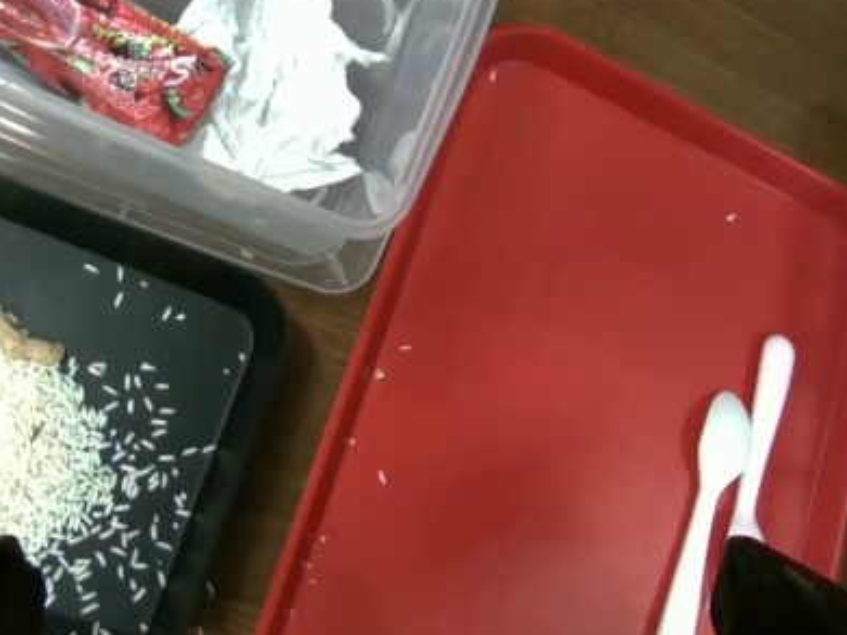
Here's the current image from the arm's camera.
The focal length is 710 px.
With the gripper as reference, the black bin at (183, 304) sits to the left.
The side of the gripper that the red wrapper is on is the left.
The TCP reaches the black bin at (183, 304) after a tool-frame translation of 0.09 metres left, 0.06 metres down and 0.22 metres forward.
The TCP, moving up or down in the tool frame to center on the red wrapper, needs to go 0.05 metres up.
